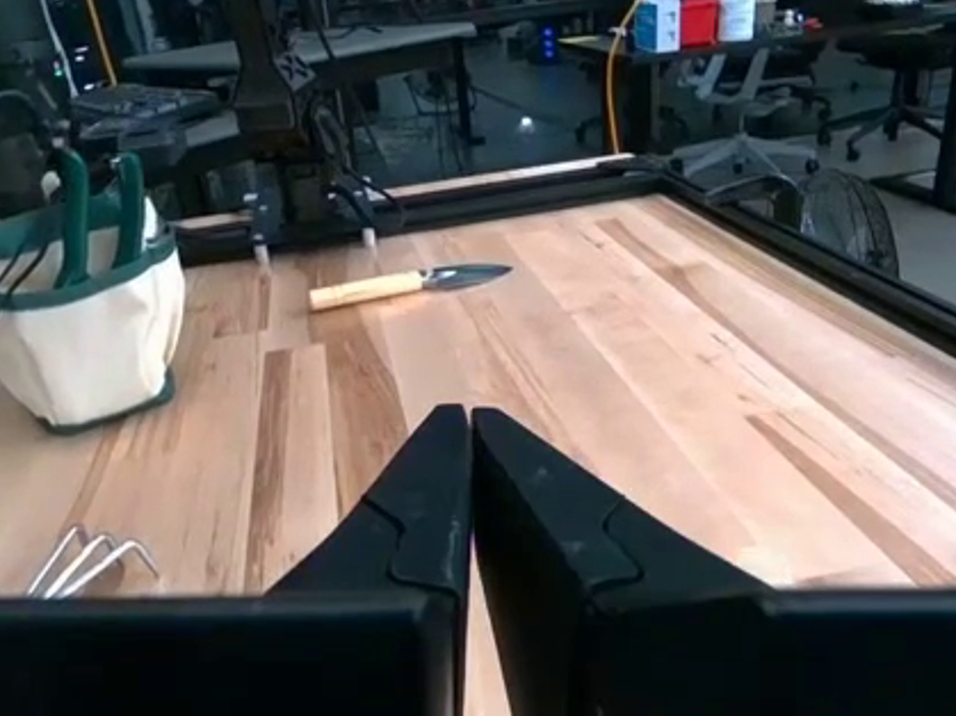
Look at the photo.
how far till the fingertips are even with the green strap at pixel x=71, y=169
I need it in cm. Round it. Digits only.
31
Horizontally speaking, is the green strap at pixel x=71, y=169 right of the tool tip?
no
